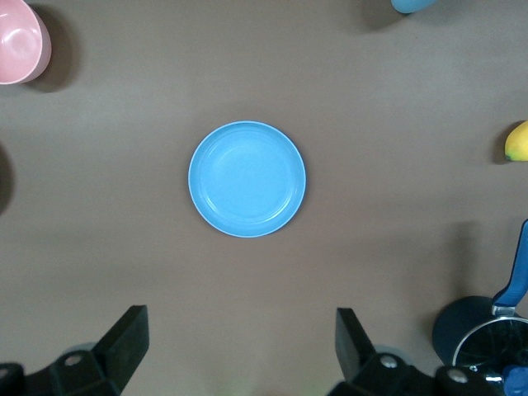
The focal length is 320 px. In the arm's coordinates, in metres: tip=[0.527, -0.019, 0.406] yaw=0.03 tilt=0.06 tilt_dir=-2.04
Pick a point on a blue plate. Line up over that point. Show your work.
Blue plate: pixel (246, 169)
Spot straight below the gripper: (264, 194)
Gap right in the image ≈ -0.031 m
Gap up in the image ≈ 0.045 m
Image right, in the arm's axes = (cos(yaw), sin(yaw)) = (cos(0.03), sin(0.03)) = (1.000, 0.030)
Image up, in the arm's axes = (-sin(yaw), cos(yaw)) = (-0.030, 1.000)
Move = gap right × image right + gap up × image up = -0.031 × (1.000, 0.030) + 0.045 × (-0.030, 1.000) = (-0.032, 0.044) m
Goal = tip + move = (0.527, -0.019) + (-0.032, 0.044) = (0.495, 0.025) m
Length of the move = √((-0.032)² + 0.044²) = 0.054 m
Lined up already (within 0.02 m)? 0.054 ≥ 0.02, so no
